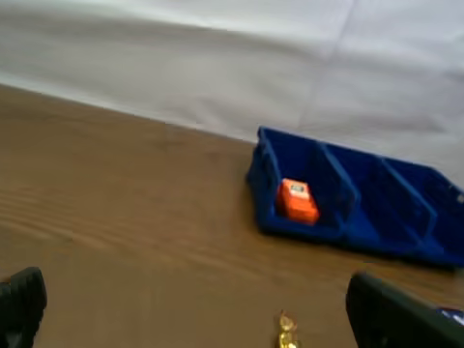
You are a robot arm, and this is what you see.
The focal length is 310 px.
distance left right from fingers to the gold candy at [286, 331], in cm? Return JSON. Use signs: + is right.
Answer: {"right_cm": 8.3}
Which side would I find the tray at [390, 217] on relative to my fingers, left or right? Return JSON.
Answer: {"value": "right"}
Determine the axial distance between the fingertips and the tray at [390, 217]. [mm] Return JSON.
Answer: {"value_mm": 302}
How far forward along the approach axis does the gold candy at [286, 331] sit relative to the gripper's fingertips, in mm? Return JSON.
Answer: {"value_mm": 130}
